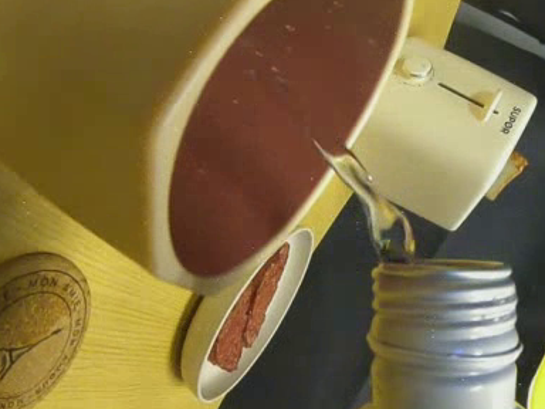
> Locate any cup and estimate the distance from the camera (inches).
(112, 67), 2.0 inches
